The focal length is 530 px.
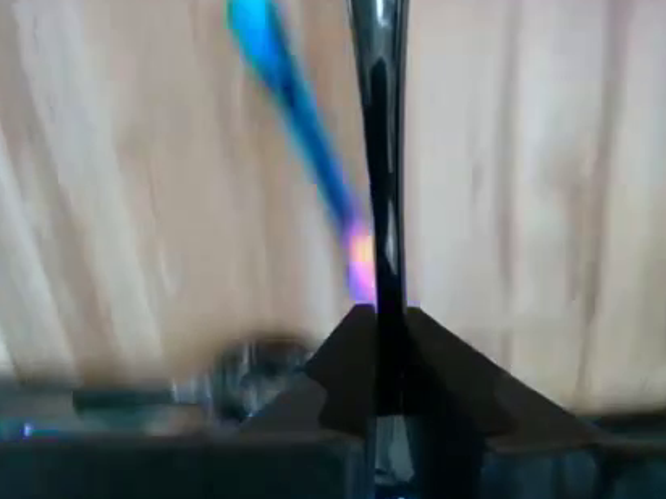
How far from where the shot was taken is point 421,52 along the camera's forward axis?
213mm

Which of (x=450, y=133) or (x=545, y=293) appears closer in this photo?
(x=450, y=133)

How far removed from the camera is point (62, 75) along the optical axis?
0.697 feet

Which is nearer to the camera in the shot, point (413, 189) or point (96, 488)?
point (96, 488)

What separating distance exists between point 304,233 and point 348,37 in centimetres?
8.6

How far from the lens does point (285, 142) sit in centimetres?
22.6

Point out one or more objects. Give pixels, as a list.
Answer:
- dark slim utensil (375, 129)

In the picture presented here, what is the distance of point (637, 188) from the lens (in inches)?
9.38

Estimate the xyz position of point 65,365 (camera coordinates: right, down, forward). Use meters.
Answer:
(-0.133, 0.058, 0.264)

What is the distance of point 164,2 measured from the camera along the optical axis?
0.667 ft

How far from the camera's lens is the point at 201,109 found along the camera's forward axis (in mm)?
219

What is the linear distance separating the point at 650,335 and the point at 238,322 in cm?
21.0

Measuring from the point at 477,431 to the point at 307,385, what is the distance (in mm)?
23

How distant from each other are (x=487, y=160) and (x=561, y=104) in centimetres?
3.9

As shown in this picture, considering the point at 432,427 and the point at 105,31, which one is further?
the point at 105,31

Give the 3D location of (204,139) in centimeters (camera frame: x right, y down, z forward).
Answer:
(-5.5, -4.7, 22.4)

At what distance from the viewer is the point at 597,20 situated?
210 millimetres

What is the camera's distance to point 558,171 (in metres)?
0.234
